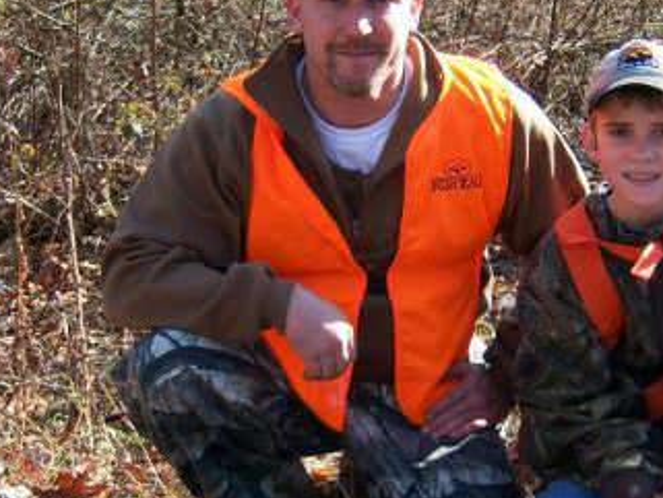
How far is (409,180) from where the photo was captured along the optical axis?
14.1 ft

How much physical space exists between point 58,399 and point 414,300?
158 cm

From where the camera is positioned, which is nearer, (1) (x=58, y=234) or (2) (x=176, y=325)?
(2) (x=176, y=325)

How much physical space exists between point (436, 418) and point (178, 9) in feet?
10.5

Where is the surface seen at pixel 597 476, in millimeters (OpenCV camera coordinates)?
(759, 648, 4059)

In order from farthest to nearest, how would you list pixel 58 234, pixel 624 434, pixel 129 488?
pixel 58 234 → pixel 129 488 → pixel 624 434

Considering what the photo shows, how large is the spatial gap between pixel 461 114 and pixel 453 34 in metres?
3.12

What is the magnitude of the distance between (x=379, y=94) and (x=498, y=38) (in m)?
3.25

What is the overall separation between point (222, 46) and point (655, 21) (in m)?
2.49

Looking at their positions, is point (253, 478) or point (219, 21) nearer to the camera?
point (253, 478)

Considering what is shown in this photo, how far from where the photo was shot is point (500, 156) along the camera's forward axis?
14.4 feet

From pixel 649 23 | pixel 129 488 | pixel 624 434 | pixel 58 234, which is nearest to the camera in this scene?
pixel 624 434

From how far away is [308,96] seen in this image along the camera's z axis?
442 centimetres

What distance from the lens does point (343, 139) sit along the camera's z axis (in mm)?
4357

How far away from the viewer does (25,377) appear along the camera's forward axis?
5287 mm

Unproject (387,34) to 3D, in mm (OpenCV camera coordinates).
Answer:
(164, -628, 4242)

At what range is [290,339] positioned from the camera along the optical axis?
157 inches

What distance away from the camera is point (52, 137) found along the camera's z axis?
652 centimetres

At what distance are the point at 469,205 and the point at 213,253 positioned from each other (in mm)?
787

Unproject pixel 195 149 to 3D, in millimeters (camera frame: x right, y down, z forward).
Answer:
(-399, -291, 4291)

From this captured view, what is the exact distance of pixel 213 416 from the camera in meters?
4.28

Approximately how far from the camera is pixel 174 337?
432cm

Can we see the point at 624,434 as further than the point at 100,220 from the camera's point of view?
No
